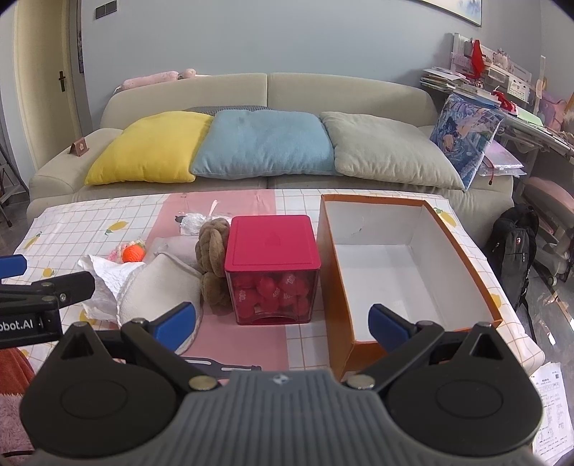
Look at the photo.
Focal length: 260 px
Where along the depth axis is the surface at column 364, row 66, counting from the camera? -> 1301 mm or so.
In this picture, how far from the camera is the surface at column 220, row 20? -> Estimated at 1106 mm.
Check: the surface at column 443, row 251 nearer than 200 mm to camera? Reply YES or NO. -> NO
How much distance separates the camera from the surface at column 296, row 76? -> About 1241 mm from the camera.
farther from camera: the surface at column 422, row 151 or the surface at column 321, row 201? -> Farther: the surface at column 422, row 151
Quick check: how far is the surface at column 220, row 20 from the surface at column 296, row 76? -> It comes to 572 mm.
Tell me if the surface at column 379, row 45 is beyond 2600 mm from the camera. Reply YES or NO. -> NO
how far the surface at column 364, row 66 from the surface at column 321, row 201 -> Roughly 1349 mm.
